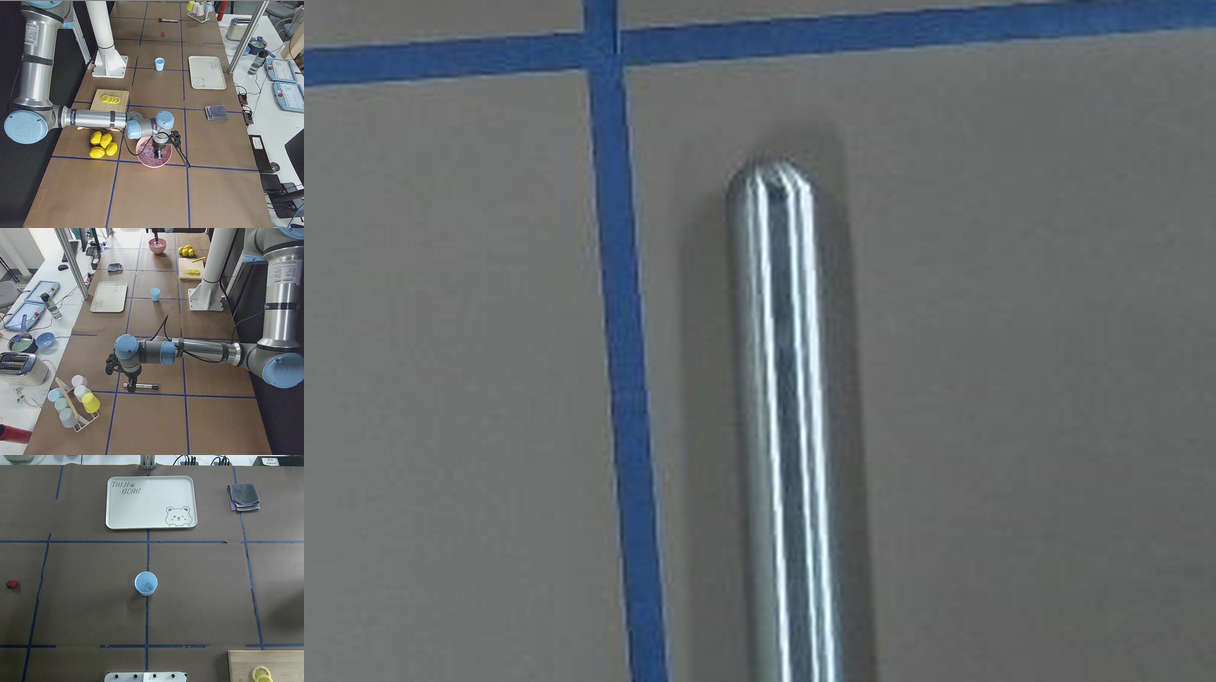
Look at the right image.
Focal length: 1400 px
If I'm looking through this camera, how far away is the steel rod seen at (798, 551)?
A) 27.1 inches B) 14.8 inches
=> B
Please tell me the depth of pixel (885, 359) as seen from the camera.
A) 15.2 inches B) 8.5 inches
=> A
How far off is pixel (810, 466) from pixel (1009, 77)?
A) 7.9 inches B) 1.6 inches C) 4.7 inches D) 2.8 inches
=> C
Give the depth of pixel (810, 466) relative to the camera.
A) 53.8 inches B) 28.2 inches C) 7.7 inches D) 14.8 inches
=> D
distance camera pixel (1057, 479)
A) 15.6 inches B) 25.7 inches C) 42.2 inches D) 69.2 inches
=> A
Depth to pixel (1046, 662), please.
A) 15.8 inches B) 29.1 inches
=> A
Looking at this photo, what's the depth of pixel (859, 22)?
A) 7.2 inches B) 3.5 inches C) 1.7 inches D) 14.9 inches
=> D
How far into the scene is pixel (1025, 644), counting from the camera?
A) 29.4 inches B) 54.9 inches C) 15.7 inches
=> C
